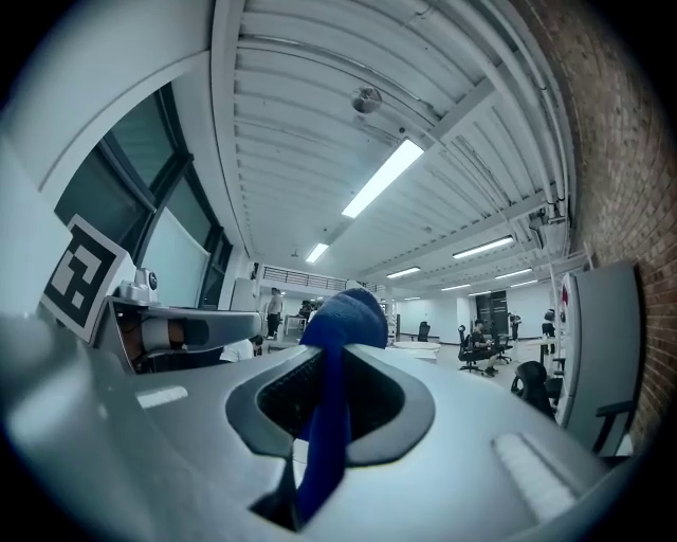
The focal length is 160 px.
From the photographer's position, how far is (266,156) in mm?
1481

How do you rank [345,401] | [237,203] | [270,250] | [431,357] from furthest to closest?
[270,250] > [237,203] > [431,357] > [345,401]

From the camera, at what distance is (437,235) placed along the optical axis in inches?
109.27

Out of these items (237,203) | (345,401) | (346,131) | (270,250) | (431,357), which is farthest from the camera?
(270,250)

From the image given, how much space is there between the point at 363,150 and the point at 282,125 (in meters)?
0.818

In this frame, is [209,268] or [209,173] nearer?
[209,173]

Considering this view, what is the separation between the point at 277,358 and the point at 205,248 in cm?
315.0

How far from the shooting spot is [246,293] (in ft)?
10.511

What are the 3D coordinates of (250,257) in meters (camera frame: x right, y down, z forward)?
(-2.600, -0.244, 4.425)

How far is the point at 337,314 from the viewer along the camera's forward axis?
0.112 meters

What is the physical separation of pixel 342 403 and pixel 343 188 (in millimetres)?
2163

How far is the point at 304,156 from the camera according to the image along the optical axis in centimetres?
149.8

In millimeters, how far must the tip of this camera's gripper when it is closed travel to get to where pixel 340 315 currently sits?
20

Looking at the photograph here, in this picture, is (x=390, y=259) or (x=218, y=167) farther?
(x=390, y=259)

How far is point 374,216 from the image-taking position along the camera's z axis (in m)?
2.464

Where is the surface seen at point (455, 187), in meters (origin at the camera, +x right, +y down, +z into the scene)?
(1.518, -0.999, 1.638)

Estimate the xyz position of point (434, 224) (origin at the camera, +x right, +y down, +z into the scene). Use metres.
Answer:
(1.702, -0.716, 2.482)

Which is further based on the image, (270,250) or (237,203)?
(270,250)

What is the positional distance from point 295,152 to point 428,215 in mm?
2103

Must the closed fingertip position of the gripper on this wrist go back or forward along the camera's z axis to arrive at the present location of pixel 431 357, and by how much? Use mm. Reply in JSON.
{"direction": "forward", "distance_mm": 802}

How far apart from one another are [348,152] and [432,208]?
1.481m

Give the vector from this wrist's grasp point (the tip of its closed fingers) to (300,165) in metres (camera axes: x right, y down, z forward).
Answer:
(-0.403, -1.200, 1.515)

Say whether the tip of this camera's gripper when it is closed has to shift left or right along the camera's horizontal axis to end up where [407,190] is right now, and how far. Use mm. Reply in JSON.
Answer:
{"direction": "right", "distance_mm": 922}

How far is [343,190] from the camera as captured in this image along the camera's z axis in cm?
197.1

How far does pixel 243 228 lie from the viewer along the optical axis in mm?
2932

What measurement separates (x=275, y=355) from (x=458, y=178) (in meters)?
2.335

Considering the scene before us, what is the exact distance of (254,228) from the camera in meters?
3.077
